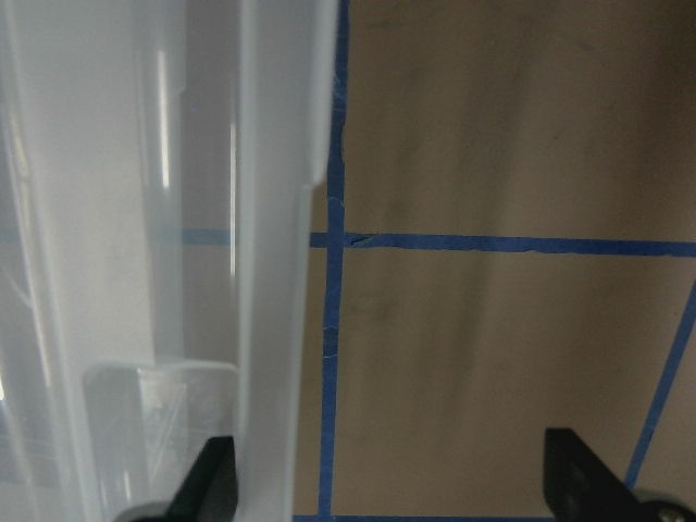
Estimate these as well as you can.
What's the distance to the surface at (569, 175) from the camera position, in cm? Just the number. 29.7
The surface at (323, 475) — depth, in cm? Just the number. 38.5
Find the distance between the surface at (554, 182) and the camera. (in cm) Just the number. 29.9
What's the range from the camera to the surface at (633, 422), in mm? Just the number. 372
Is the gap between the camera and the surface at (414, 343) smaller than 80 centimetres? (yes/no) yes
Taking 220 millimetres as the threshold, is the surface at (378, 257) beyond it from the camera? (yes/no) yes
